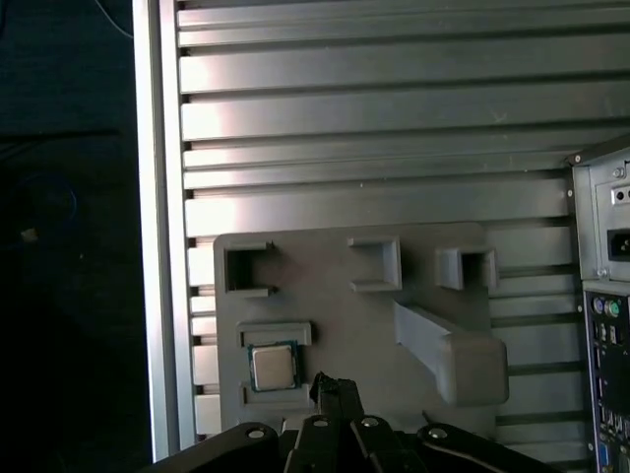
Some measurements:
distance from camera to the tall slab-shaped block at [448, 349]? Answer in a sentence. The tall slab-shaped block at [448, 349] lies at roughly 6.8 inches from the camera.
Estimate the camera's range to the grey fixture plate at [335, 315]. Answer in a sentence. The grey fixture plate at [335, 315] sits 12.2 inches from the camera.
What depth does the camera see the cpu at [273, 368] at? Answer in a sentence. Looking through the camera, the cpu at [273, 368] is about 11.6 inches away.
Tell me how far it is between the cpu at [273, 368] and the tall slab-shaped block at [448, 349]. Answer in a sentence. The direct distance between the cpu at [273, 368] and the tall slab-shaped block at [448, 349] works out to 6.3 inches.
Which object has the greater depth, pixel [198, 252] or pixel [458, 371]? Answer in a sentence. Between pixel [198, 252] and pixel [458, 371], the greater distance from the camera belongs to pixel [198, 252].
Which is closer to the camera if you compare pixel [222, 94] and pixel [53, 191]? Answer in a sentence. Measured from the camera, the closer of pixel [222, 94] and pixel [53, 191] is pixel [222, 94].
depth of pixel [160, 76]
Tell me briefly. The distance between the lens and pixel [160, 76] is 12.8 inches.
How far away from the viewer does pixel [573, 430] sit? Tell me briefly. The range from the camera to pixel [573, 430] is 12.4 inches.
